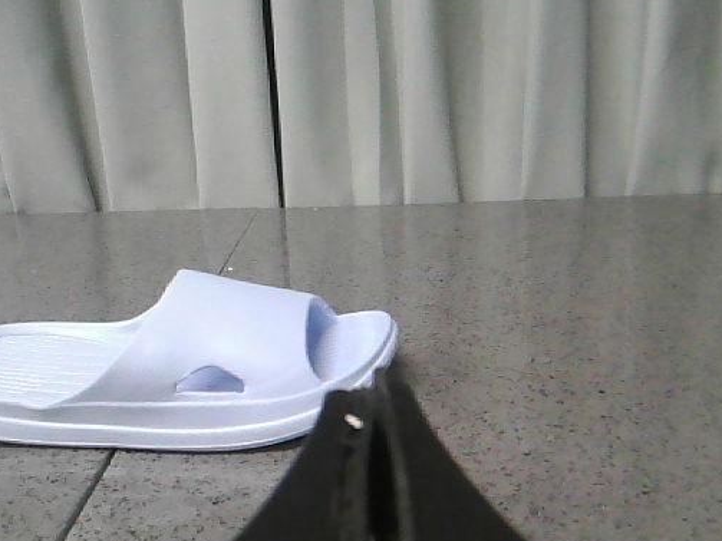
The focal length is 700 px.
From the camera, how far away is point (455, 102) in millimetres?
730

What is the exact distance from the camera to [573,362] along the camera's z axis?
0.400 metres

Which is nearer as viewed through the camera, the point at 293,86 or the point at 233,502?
the point at 233,502

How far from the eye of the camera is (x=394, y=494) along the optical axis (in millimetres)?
83

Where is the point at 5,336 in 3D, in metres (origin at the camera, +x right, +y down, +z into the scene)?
(-0.195, 0.036, 0.391)

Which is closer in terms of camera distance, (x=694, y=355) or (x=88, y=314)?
(x=694, y=355)

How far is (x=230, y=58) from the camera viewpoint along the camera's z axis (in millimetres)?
718

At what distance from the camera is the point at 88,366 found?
36.3cm

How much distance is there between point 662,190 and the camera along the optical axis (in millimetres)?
762

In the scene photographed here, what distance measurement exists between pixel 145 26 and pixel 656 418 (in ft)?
2.012

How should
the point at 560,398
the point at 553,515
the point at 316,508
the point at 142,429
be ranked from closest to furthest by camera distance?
1. the point at 316,508
2. the point at 553,515
3. the point at 142,429
4. the point at 560,398

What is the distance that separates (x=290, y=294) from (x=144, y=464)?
0.371 ft

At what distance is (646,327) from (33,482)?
349mm

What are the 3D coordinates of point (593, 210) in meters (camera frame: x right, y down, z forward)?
(0.234, -0.061, 0.712)

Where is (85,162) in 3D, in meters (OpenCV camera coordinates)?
(-0.299, -0.117, 0.765)

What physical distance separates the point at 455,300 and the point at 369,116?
0.300m

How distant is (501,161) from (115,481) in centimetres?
55.0

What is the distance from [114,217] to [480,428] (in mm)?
535

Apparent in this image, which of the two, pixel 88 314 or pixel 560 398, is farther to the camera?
pixel 88 314

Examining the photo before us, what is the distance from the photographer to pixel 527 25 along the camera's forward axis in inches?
27.34

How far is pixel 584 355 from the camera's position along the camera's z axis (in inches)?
16.11

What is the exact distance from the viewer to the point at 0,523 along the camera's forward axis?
0.286 meters

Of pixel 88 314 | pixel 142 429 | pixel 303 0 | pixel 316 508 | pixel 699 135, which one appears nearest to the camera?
pixel 316 508
